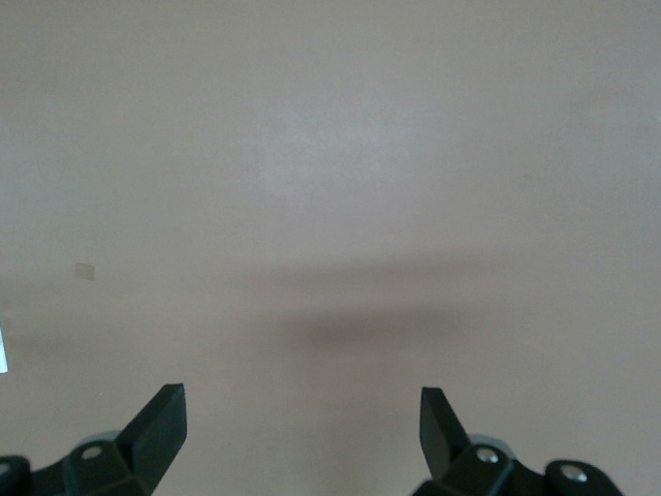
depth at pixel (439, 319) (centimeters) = 58.0
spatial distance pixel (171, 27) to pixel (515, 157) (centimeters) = 50.5
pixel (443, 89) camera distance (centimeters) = 54.1
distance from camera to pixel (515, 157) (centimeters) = 55.0
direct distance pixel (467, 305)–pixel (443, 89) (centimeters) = 30.4
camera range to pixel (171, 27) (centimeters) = 54.1
